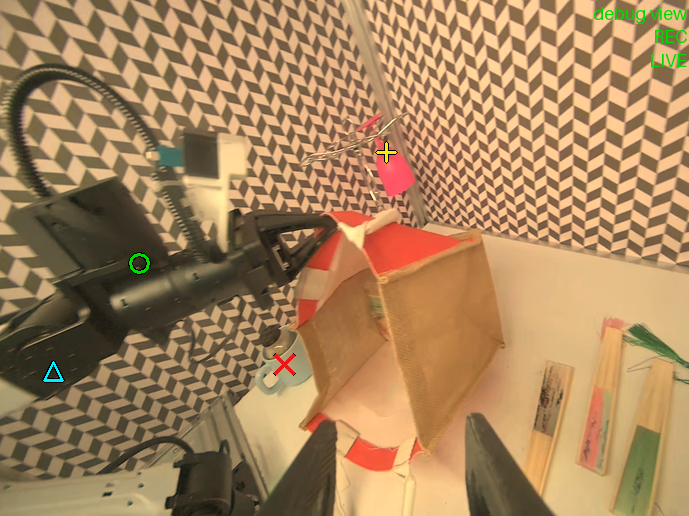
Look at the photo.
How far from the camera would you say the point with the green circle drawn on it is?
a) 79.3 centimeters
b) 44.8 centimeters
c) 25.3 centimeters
c) 25.3 centimeters
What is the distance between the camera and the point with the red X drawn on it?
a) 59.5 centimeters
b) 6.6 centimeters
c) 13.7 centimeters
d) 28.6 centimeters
a) 59.5 centimeters
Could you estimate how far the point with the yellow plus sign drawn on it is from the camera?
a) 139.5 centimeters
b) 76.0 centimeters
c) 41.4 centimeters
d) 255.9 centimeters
b) 76.0 centimeters
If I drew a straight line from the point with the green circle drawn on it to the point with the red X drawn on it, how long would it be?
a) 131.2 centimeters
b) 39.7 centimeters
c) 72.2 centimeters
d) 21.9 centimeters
b) 39.7 centimeters
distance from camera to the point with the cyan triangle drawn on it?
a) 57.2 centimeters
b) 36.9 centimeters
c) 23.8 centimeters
c) 23.8 centimeters
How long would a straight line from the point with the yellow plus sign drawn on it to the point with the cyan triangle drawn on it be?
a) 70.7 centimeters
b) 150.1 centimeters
a) 70.7 centimeters
